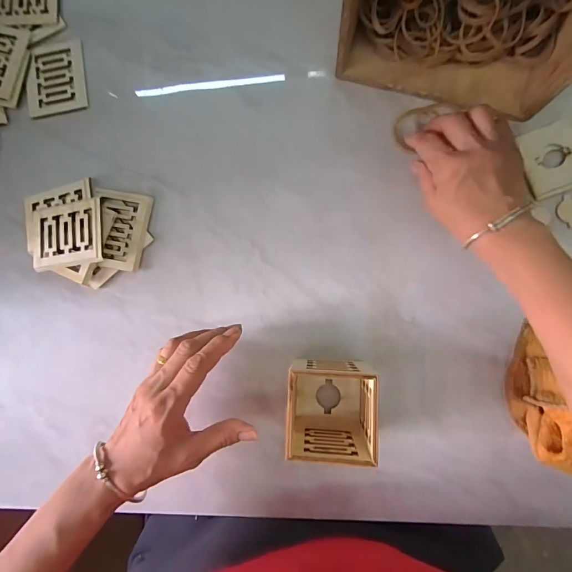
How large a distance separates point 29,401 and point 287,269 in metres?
0.295

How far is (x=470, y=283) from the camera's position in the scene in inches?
13.48

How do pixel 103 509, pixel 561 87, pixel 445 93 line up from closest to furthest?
pixel 103 509
pixel 561 87
pixel 445 93

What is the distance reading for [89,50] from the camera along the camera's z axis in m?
0.392

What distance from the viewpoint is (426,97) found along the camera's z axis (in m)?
0.366

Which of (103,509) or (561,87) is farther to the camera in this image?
(561,87)

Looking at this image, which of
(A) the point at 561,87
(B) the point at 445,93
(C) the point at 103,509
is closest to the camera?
(C) the point at 103,509

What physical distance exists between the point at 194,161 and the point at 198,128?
34 mm

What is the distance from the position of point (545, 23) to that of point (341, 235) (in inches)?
9.99

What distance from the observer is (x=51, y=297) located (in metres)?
0.376

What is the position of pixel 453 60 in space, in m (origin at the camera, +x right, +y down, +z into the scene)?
(0.165, -0.222, 0.350)

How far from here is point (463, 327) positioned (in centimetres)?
34.1

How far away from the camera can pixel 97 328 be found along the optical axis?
14.51 inches

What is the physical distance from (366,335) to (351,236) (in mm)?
99

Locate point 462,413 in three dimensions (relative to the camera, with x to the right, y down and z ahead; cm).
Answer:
(16.5, 11.9, 33.3)

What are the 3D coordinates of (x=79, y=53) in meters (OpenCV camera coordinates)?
(-0.227, -0.256, 0.392)

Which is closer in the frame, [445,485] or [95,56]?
[445,485]

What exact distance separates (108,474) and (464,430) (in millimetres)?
305

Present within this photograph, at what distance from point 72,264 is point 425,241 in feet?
1.160

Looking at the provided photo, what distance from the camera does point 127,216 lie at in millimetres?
371

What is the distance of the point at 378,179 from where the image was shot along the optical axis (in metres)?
0.362

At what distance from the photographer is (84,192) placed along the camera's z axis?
1.196 feet
